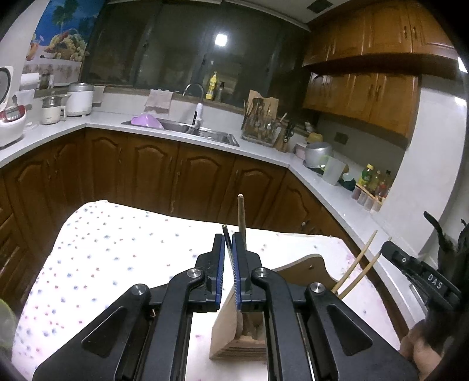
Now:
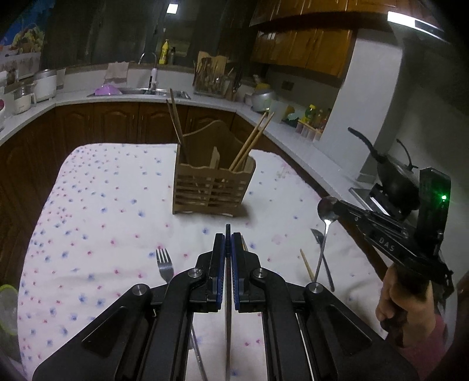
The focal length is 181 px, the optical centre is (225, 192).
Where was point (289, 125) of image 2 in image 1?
[344, 188]
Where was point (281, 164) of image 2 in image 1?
[345, 255]
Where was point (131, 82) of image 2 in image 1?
[174, 115]
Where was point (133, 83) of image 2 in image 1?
[176, 117]
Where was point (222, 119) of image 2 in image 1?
[272, 174]
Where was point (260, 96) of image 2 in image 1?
[315, 150]
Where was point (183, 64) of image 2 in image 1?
[231, 103]
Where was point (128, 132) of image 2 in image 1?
[164, 173]
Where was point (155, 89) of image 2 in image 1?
[200, 128]
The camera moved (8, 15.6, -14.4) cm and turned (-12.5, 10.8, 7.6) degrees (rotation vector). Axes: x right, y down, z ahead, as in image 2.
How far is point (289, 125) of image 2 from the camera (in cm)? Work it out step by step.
Match in image 1: (344, 188)
Lens distortion: too large to triangulate
Depth by eye ≈ 130.0 cm
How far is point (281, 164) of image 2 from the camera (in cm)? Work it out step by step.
Match in image 1: (345, 255)
Lens distortion: too large to triangulate
Depth by eye ≈ 69.6 cm
